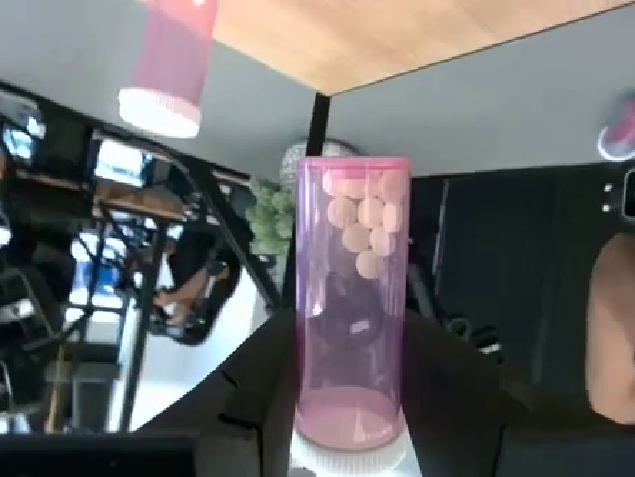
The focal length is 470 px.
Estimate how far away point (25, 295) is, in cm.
32.1
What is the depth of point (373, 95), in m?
0.346
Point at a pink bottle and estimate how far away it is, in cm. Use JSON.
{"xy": [353, 188], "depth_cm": 8.5}
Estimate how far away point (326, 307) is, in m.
0.090
